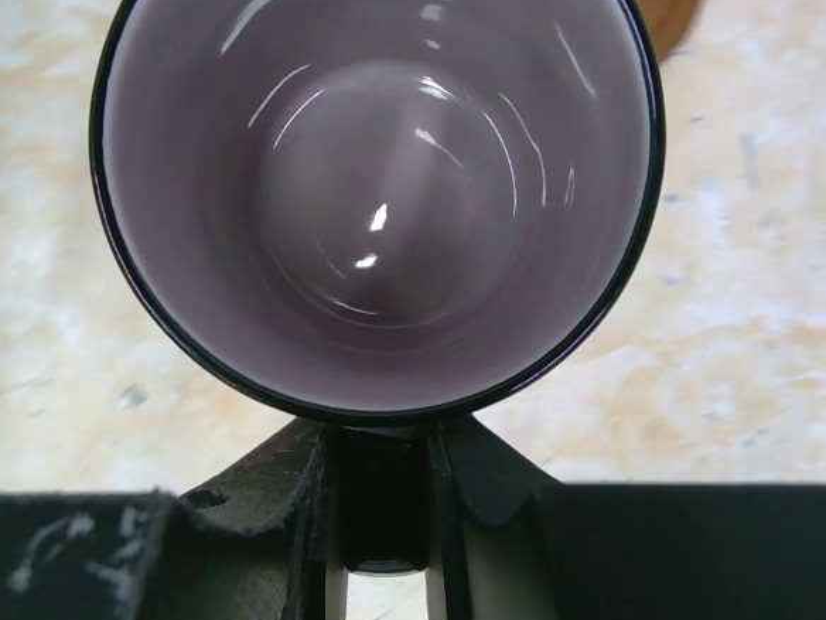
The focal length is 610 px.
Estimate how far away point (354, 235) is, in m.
0.138
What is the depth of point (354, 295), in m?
0.139
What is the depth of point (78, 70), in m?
0.237
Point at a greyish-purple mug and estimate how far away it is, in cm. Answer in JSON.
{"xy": [379, 123], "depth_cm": 13.6}
